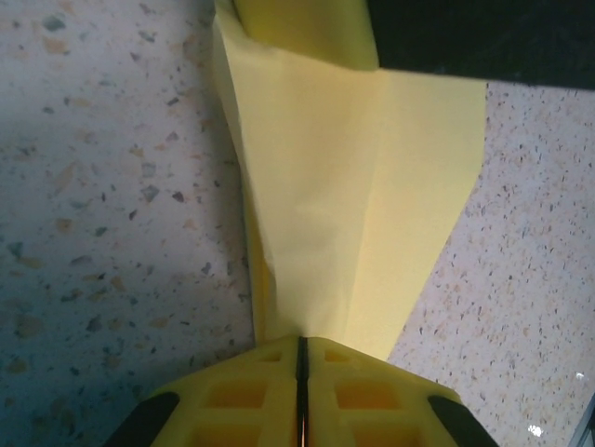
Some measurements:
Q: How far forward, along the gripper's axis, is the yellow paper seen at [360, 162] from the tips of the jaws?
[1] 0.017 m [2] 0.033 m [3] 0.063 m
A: 2
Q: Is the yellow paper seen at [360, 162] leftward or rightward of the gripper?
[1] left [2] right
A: 2
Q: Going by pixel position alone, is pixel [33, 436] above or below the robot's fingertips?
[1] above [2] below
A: 2
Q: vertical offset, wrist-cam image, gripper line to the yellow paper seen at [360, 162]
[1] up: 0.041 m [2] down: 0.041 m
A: 1
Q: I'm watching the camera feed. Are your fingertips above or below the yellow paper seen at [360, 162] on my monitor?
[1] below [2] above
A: 1
